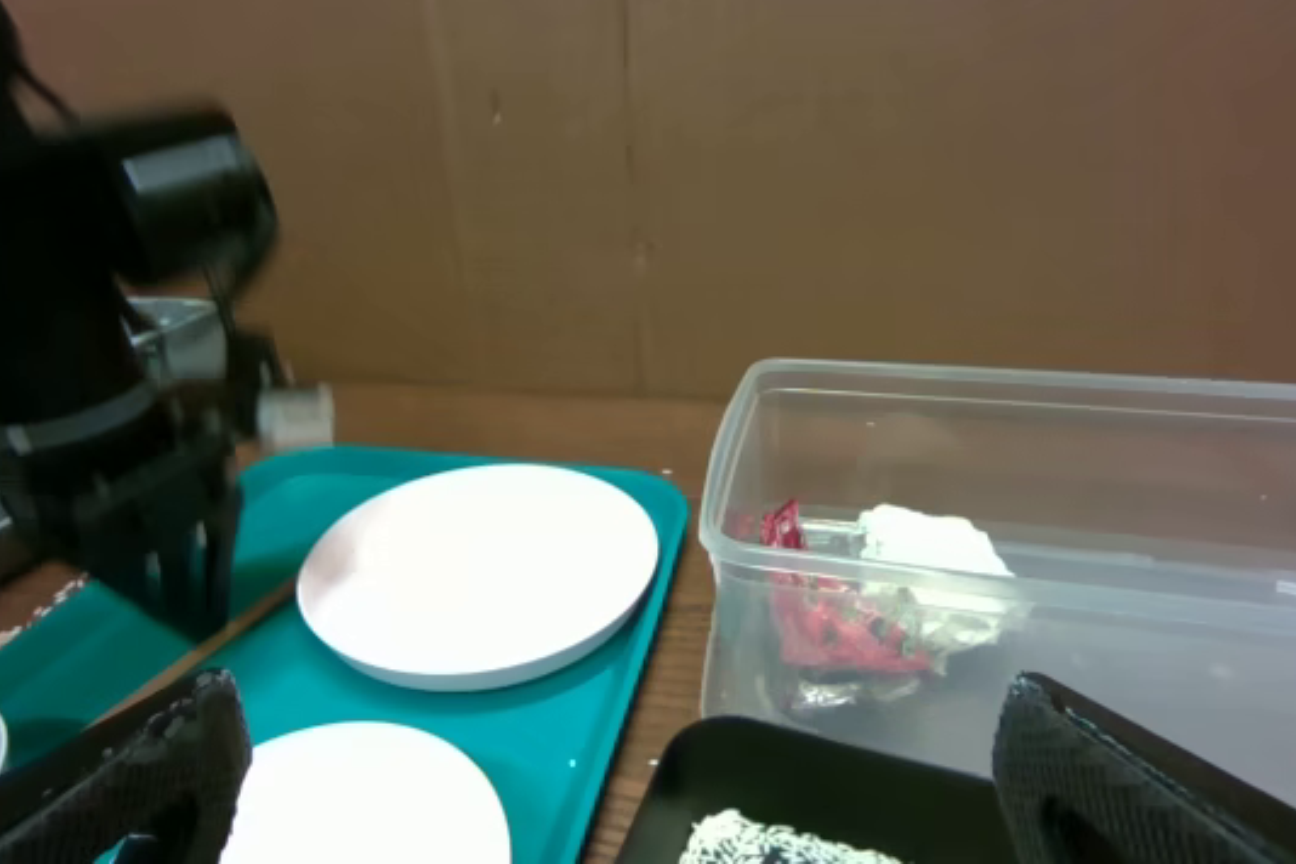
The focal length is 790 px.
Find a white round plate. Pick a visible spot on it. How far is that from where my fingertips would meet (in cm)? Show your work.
Where the fingertips would meet: pixel (615, 713), depth ≈ 9.5 cm
White round plate: pixel (474, 576), depth ≈ 41.8 cm
Ahead = object depth - fingertip depth = 41.8 - 9.5 = 32.3 cm
Right of the fingertips ≈ -7.5 cm
Down from the fingertips ≈ 4.6 cm
Distance = sqrt(ahead^2 + right^2 + down^2) = sqrt(32.3^2 + (-7.5)^2 + 4.6^2) = 33.5 cm
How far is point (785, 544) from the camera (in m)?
0.390
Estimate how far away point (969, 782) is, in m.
0.251
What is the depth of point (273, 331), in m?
0.723
